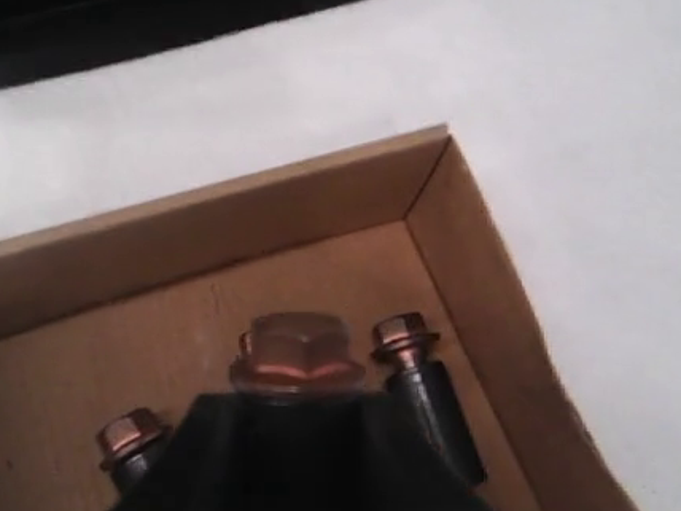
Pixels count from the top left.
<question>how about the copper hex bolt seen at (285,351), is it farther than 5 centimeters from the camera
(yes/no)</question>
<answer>Yes.</answer>
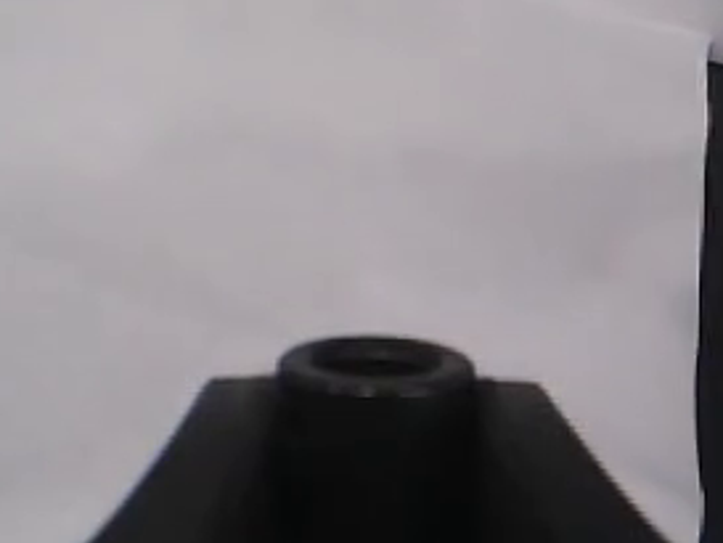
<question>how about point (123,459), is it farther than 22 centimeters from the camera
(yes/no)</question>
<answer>Yes.</answer>
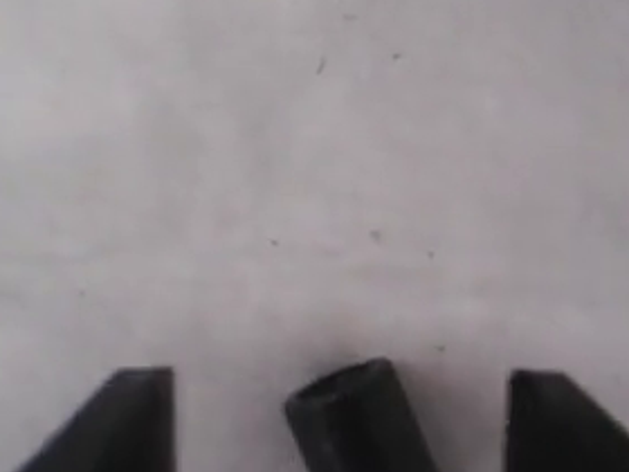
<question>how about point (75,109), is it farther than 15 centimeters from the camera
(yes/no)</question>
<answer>Yes.</answer>
